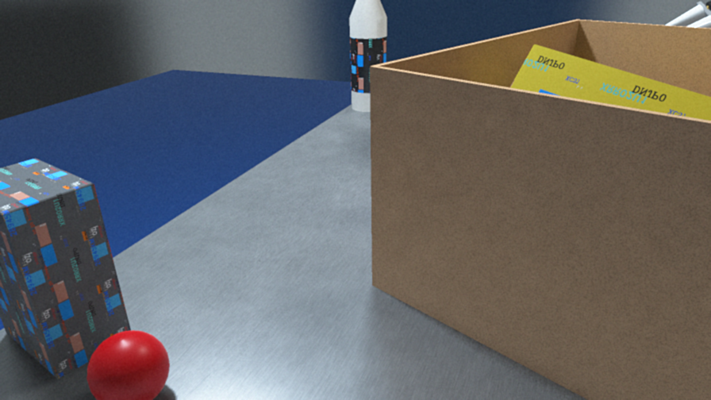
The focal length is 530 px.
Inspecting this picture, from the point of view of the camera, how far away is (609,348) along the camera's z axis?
0.370 metres

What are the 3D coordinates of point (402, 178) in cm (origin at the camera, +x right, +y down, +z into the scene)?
(4.1, -1.9, 45.9)

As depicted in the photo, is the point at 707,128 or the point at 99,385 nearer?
the point at 707,128

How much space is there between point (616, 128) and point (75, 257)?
0.398 meters

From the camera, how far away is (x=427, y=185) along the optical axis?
441 millimetres

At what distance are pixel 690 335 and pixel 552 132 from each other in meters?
0.151

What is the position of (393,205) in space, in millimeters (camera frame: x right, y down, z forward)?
(34, 5, 478)

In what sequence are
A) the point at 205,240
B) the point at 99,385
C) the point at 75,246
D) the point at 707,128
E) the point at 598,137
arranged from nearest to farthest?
the point at 707,128 < the point at 598,137 < the point at 99,385 < the point at 75,246 < the point at 205,240

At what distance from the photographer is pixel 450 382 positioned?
41.4 cm

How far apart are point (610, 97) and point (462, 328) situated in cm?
23.9

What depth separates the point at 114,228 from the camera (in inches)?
106.50

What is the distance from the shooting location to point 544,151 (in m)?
0.357

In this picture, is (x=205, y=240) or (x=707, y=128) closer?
(x=707, y=128)

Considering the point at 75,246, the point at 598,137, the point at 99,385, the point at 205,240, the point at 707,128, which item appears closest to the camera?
the point at 707,128

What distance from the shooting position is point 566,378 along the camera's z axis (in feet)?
1.325

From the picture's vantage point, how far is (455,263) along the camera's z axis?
0.447m

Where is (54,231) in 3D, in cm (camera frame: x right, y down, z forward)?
(-22.5, 2.3, 39.5)

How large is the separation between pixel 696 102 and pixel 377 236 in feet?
0.943

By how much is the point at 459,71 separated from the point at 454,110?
0.151m

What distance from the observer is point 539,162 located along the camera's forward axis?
0.362 meters

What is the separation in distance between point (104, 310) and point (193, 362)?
0.087 metres

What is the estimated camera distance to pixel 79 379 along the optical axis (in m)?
0.426

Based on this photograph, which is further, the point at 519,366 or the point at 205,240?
the point at 205,240
